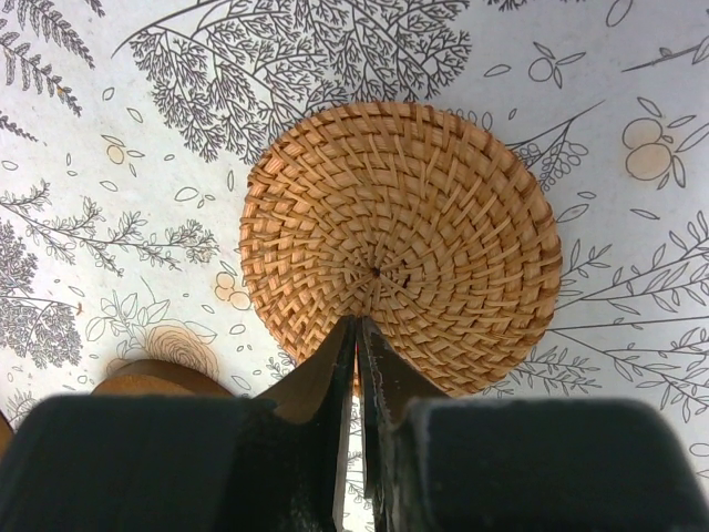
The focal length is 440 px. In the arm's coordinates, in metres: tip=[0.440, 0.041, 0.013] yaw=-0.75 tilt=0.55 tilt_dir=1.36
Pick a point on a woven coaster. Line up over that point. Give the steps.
Woven coaster: at (392, 213)
Spot straight below the gripper: (363, 313)
Gap right in the picture ≈ 0.011 m
Gap up in the picture ≈ 0.040 m
Picture right, in the arm's axes = (cos(yaw), sin(yaw)) = (cos(-0.75), sin(-0.75)) = (0.732, -0.682)
Picture up, in the arm's axes = (-sin(yaw), cos(yaw)) = (0.682, 0.732)
Move = gap right × picture right + gap up × picture up = 0.011 × (0.732, -0.682) + 0.040 × (0.682, 0.732) = (0.035, 0.022) m
Goal = tip + move = (0.440, 0.041) + (0.035, 0.022) = (0.475, 0.063) m
Distance to move = √(0.035² + 0.022²) = 0.041 m
Already lined up (within 0.02 m)? 0.041 ≥ 0.02, so no
